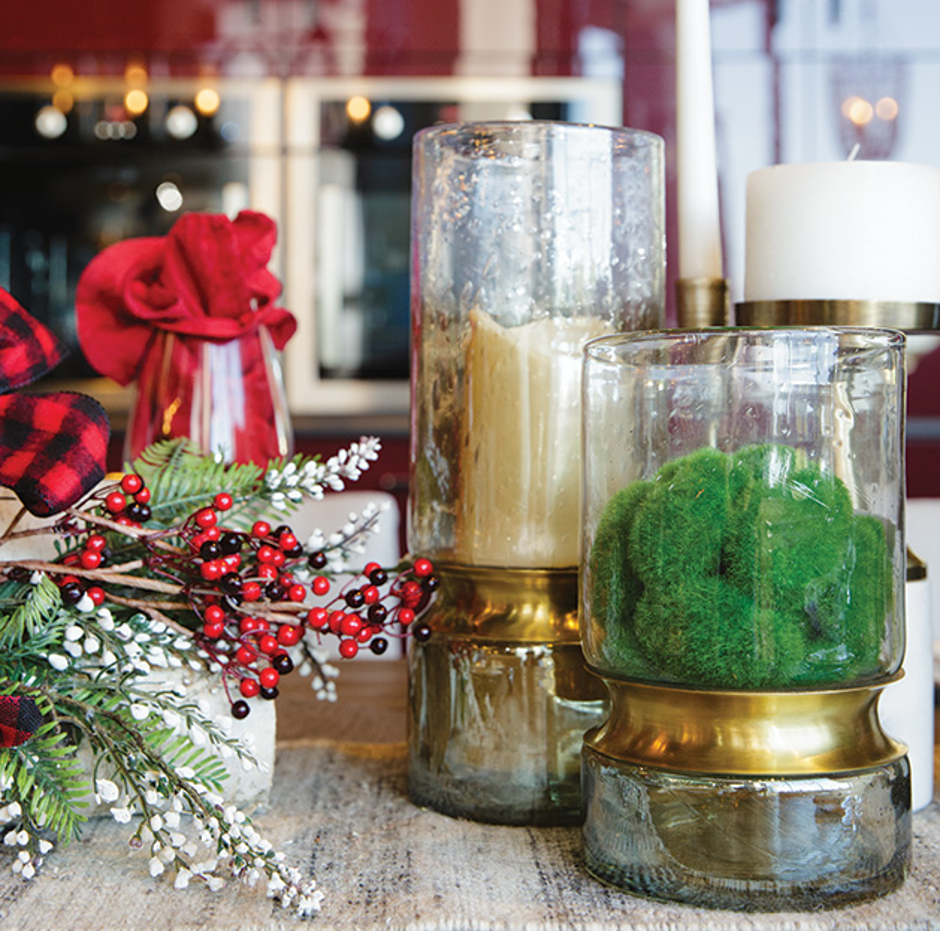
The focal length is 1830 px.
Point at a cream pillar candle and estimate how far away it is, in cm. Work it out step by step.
Position in the image: (523, 443)
Edge pixels: (514, 565), (535, 320)
Apparent size = √((535 - 514)² + (565 - 320)²) = 246 px
True size ≈ 13.7 cm
Distance from the camera = focal length × true size / apparent size = 1830 × 13.7 / 246 = 101.9 cm
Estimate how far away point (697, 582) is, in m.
0.868
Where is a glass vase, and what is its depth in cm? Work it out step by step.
Position in the image: (516, 444)
Edge pixels: (486, 815), (534, 121)
Apparent size = √((534 - 486)² + (815 - 121)²) = 696 px
True size ≈ 39.4 cm
Distance from the camera = focal length × true size / apparent size = 1830 × 39.4 / 696 = 103.6 cm
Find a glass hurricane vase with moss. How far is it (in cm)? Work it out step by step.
Position in the image: (743, 614)
Edge pixels: (743, 332), (747, 906)
Apparent size = √((747 - 743)² + (906 - 332)²) = 574 px
True size ≈ 27.6 cm
Distance from the camera = focal length × true size / apparent size = 1830 × 27.6 / 574 = 88.0 cm
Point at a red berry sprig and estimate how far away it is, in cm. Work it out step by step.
Position in the image: (248, 588)
Edge pixels: (69, 534), (425, 638)
Apparent size = √((425 - 69)² + (638 - 534)²) = 371 px
True size ≈ 19.9 cm
Distance from the camera = focal length × true size / apparent size = 1830 × 19.9 / 371 = 98.2 cm
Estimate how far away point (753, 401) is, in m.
0.873
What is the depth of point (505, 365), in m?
1.017
